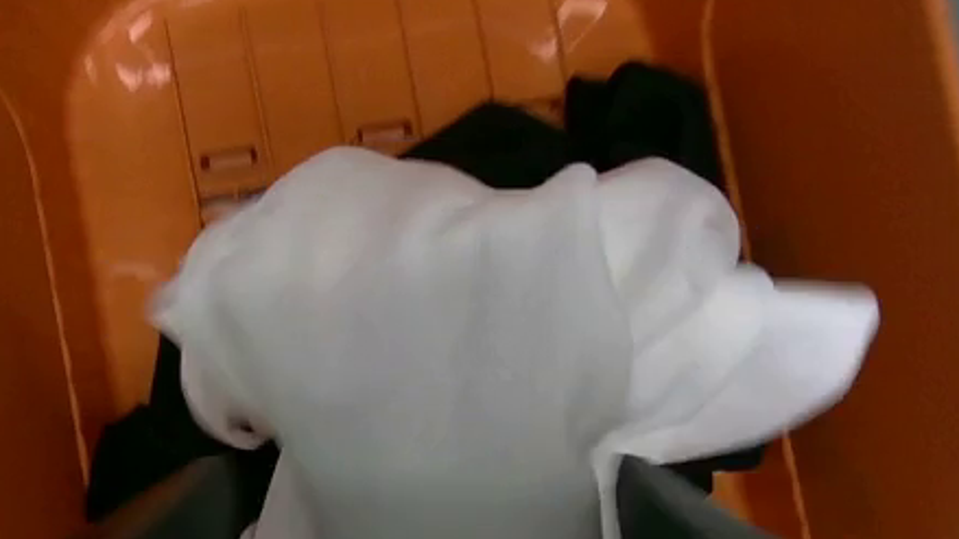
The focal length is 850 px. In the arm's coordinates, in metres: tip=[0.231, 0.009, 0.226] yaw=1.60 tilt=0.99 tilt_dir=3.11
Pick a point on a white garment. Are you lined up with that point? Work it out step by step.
White garment: at (455, 352)
Where the gripper would land, going straight down: (418, 480)
Offset right in the picture ~ 0.006 m
Offset up in the picture ~ 0.022 m
Picture right, in the arm's axes = (cos(yaw), sin(yaw)) = (cos(1.60), sin(1.60)) = (-0.029, 1.000)
Picture up, in the arm's axes = (-sin(yaw), cos(yaw)) = (-1.000, -0.029)
Move = offset right * picture right + offset up * picture up = 0.006 * (-0.029, 1.000) + 0.022 * (-1.000, -0.029) = (-0.022, 0.005) m
New position = tip + move = (0.231, 0.009) + (-0.022, 0.005) = (0.209, 0.014) m
Length of the move = sqrt((-0.022)**2 + 0.005**2) = 0.023 m
Lined up (within 0.02 m)? 0.023 >= 0.02, so no
